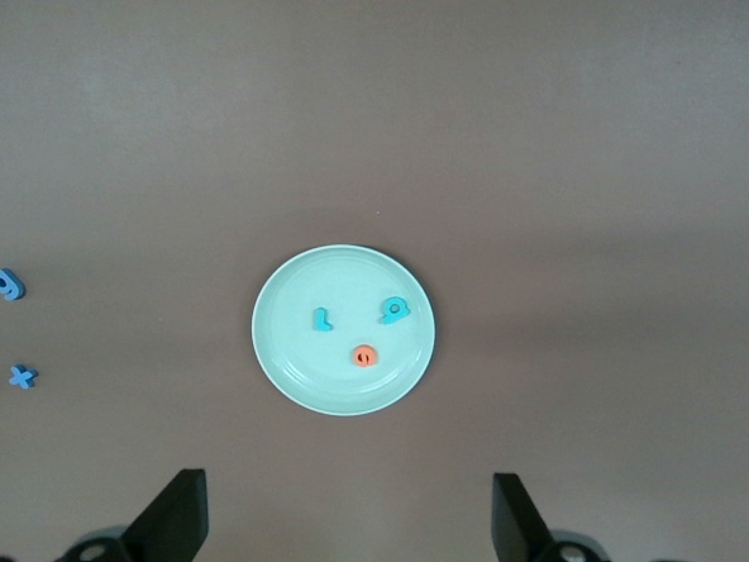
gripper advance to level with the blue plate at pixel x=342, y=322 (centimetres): 39
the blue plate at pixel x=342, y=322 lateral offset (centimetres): left by 4
